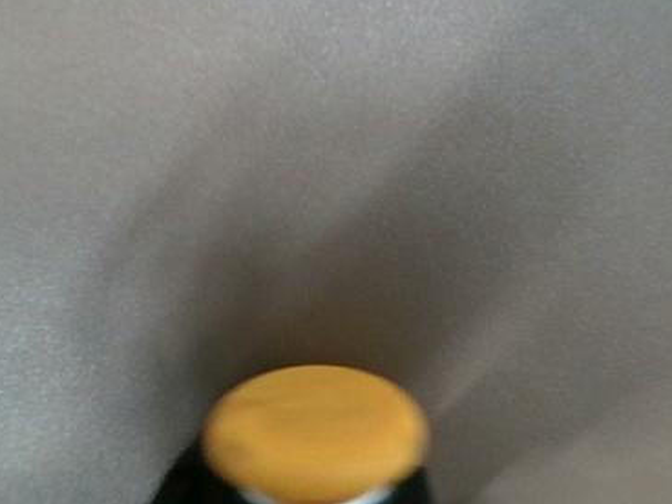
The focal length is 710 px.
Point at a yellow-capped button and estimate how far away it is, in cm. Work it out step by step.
Position in the image: (313, 435)
Opposite edges: (203, 437), (426, 437)
Size in the image = 426 - 203 = 223 px
Real size ≈ 4.2 cm
Distance from the camera = focal length * real size / size in the image = 710 * 4.2 / 223 = 13.4 cm
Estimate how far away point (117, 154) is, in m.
0.136
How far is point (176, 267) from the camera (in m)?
0.142
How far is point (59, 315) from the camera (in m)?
0.145
